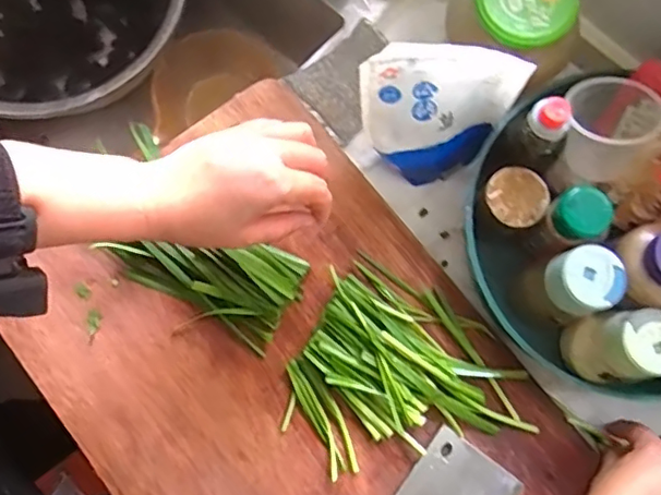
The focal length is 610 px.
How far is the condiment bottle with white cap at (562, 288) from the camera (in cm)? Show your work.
Opposite edges: (515, 303), (624, 267)
True size ≈ 9.3 cm
Size in the image = sqrt((624 - 515)^2 + (303 - 267)^2) = 115 px
Distance from the camera = focal length * true size / size in the image = 610 * 9.3 / 115 = 49.3 cm
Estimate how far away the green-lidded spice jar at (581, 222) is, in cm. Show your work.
Opposite edges: (544, 218), (613, 218)
True size ≈ 5.8 cm
Size in the image = 613 - 544 = 69 px
Distance from the camera = focal length * true size / size in the image = 610 * 5.8 / 69 = 51.3 cm
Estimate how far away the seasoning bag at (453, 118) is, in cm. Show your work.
Opposite edges: (359, 69), (536, 69)
True size ≈ 15.3 cm
Size in the image = 536 - 359 = 177 px
Distance from the camera = focal length * true size / size in the image = 610 * 15.3 / 177 = 52.7 cm
